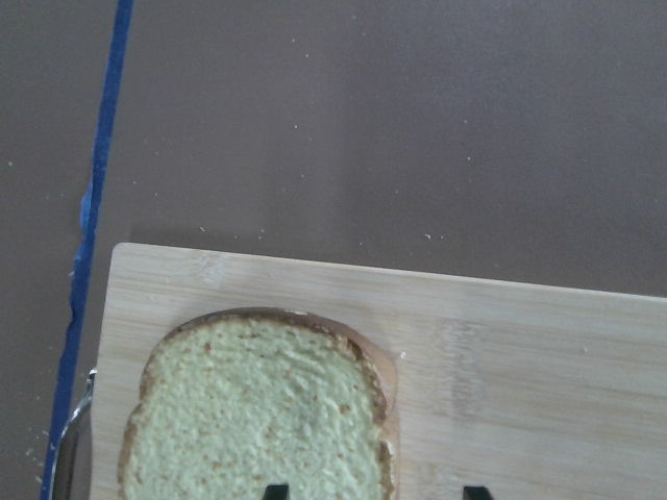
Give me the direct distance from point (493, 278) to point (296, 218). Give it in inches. about 3.7 in
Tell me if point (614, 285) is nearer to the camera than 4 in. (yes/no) no
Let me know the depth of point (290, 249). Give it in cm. about 23.0 cm
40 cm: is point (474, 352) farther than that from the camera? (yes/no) no
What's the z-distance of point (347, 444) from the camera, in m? about 0.185 m
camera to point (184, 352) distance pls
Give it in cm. about 20.3 cm
